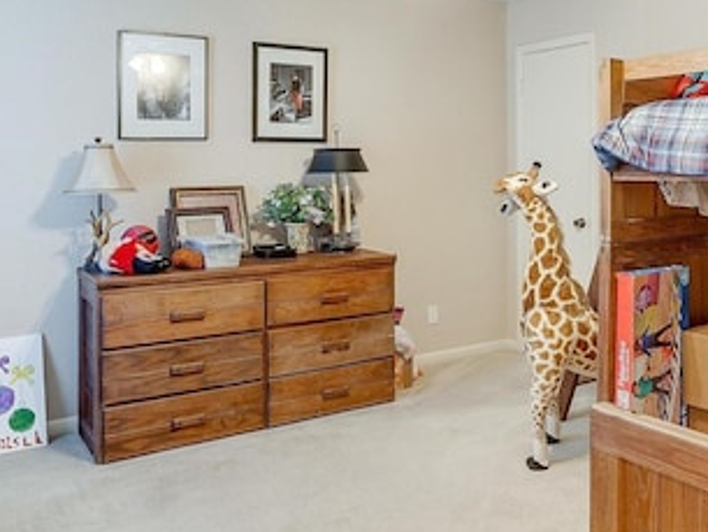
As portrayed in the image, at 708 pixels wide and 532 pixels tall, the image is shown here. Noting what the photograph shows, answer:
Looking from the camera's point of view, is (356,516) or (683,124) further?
(356,516)

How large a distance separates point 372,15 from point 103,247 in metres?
2.05

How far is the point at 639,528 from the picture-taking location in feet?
4.72

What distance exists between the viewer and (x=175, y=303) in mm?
3495

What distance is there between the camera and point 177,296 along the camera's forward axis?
3498 millimetres

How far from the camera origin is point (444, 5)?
4.54m

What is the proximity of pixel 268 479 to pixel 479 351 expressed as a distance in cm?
217

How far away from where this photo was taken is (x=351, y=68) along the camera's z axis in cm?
433

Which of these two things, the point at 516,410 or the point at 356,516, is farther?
the point at 516,410

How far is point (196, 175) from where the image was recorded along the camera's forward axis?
13.2 feet

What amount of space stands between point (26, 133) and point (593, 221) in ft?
10.2

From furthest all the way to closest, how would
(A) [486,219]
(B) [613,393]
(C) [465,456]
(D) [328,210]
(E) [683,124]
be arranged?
1. (A) [486,219]
2. (D) [328,210]
3. (C) [465,456]
4. (B) [613,393]
5. (E) [683,124]

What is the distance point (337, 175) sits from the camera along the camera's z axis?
4274 mm

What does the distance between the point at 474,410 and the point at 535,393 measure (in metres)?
0.74

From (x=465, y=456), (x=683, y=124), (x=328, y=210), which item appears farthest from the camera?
(x=328, y=210)

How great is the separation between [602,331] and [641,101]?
2.66 ft

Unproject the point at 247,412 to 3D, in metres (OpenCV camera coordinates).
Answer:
(-0.49, 0.69, 3.70)

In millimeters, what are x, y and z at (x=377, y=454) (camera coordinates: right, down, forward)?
(128, 837, 3377)

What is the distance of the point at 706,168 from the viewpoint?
1.95 m

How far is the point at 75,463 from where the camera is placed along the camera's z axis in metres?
3.49

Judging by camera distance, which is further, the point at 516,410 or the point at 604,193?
the point at 516,410

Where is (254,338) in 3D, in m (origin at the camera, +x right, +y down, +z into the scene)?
(-0.46, 0.34, 3.68)

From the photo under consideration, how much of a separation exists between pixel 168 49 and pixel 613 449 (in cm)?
321
